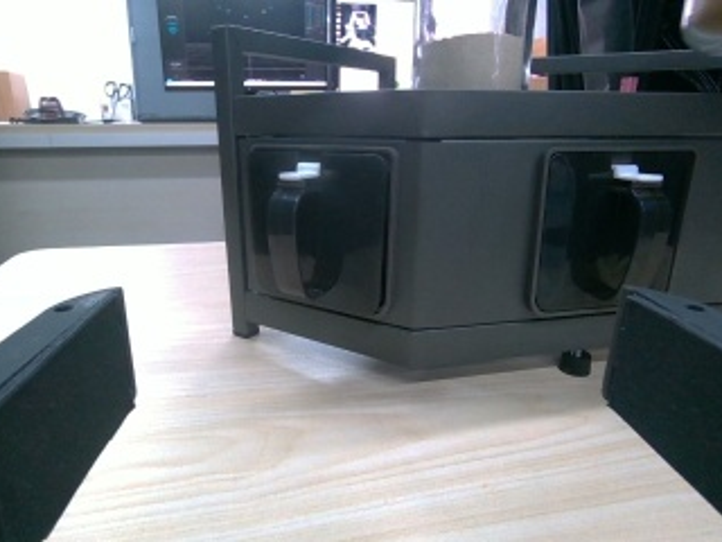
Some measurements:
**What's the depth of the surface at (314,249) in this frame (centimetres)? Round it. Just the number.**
24

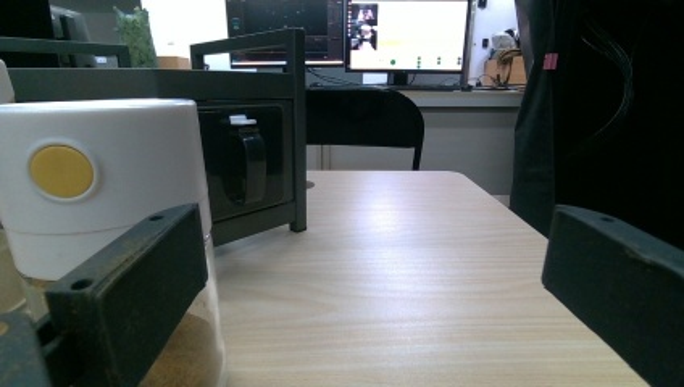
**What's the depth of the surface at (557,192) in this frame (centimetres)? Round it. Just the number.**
129

